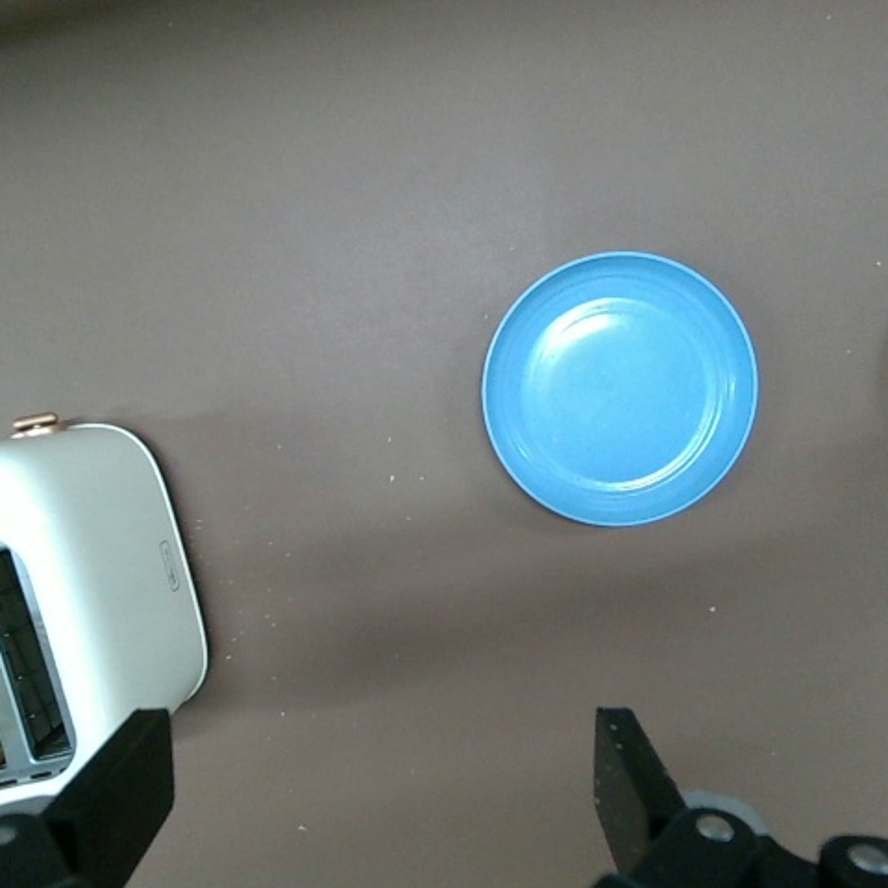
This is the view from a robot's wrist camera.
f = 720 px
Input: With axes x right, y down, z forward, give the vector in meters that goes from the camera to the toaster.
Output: (-0.220, 0.046, 0.409)
